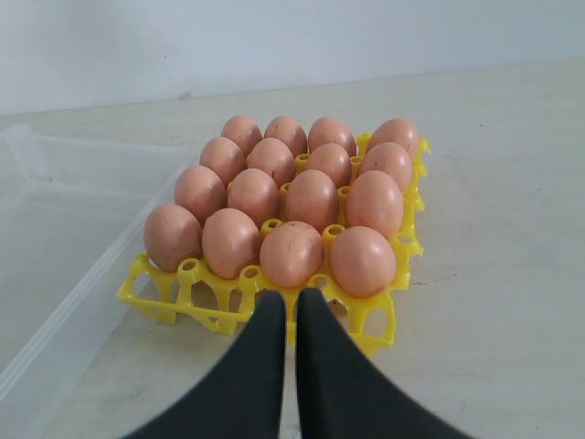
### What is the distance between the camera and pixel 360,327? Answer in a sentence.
That's 285 mm.

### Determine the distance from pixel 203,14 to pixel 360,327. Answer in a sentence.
It comes to 490 mm.

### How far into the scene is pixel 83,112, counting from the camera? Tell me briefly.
Somewhere near 664 mm.

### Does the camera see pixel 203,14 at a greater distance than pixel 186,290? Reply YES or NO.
YES.

